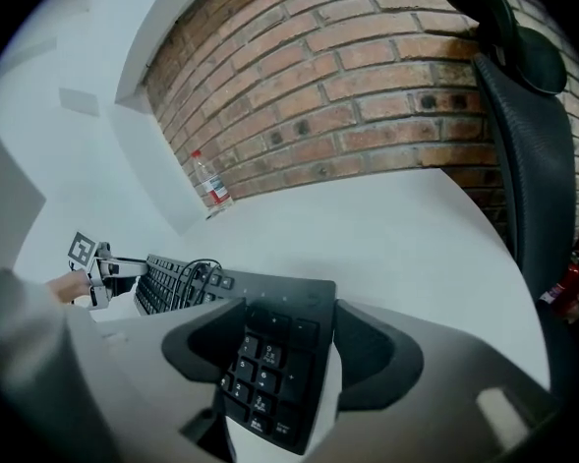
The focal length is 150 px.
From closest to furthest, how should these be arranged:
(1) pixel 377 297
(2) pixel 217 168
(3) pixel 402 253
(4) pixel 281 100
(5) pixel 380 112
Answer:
(1) pixel 377 297 → (3) pixel 402 253 → (5) pixel 380 112 → (4) pixel 281 100 → (2) pixel 217 168

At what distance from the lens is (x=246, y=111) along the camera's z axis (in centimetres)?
33.0

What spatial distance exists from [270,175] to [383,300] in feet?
1.394

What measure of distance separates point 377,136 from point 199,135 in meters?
0.558

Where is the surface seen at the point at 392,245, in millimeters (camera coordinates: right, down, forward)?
(124, 17, 157)

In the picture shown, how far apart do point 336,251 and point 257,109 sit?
0.396 m

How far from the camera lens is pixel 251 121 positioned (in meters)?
0.346

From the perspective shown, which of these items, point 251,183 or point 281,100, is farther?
point 251,183

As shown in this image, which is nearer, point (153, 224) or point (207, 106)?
point (207, 106)

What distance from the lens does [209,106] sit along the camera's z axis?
34.6 centimetres

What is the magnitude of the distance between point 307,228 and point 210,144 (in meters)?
0.465

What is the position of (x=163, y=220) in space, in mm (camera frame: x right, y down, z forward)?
(-546, -46, 535)

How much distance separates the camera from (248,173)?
464mm

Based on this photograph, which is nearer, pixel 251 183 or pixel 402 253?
pixel 402 253

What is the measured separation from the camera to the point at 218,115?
14.14 inches

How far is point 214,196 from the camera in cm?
46.6

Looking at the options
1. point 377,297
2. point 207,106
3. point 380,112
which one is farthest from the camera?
point 207,106

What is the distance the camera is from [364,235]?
0.188 m

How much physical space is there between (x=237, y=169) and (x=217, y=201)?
0.416ft

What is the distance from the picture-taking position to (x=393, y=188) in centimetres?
24.6

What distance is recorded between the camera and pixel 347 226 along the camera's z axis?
0.704ft

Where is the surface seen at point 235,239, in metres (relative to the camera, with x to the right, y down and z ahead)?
(-0.118, 0.017, 0.314)

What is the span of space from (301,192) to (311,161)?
85 mm
